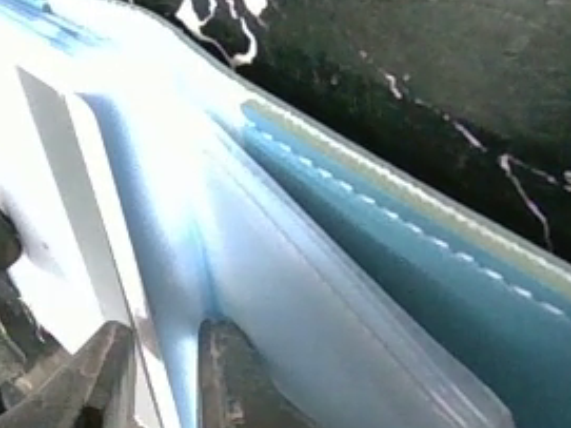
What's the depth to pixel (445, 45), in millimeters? The distance from the camera to pixel (445, 45) is 86 mm.
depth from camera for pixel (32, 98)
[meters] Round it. Seen from the camera, pixel (32, 98) lies at a depth of 0.13 m.
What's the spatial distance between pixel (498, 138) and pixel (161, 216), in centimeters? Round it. The distance of pixel (498, 138) from pixel (161, 216) is about 5 cm.
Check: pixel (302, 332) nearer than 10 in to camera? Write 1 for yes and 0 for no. 1
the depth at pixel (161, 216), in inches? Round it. The distance between the lens and pixel (161, 216) is 5 in.
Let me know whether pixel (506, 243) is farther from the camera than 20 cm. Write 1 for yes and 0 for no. 0
